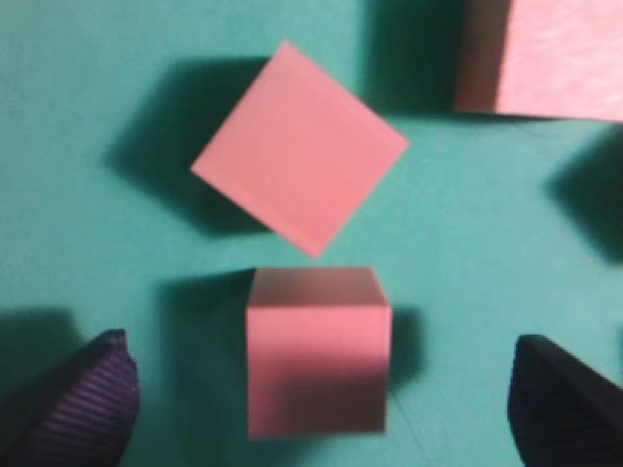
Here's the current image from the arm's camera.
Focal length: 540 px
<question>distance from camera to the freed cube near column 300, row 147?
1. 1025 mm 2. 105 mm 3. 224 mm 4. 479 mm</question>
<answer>2</answer>
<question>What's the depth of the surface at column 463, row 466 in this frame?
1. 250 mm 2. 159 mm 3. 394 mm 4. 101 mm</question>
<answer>2</answer>
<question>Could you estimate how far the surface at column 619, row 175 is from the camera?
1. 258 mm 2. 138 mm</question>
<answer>2</answer>
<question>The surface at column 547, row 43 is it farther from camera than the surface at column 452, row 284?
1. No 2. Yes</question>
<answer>1</answer>
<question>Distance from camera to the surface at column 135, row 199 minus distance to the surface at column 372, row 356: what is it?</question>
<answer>22 mm</answer>
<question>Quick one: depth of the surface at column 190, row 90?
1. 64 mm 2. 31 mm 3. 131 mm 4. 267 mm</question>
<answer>3</answer>
